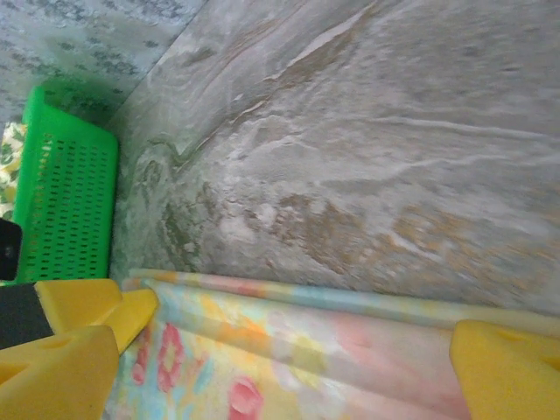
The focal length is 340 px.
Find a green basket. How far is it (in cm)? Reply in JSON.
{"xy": [65, 196], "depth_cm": 37.4}
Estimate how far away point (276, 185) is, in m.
0.187
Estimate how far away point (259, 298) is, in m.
0.179
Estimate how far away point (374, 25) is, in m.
0.147
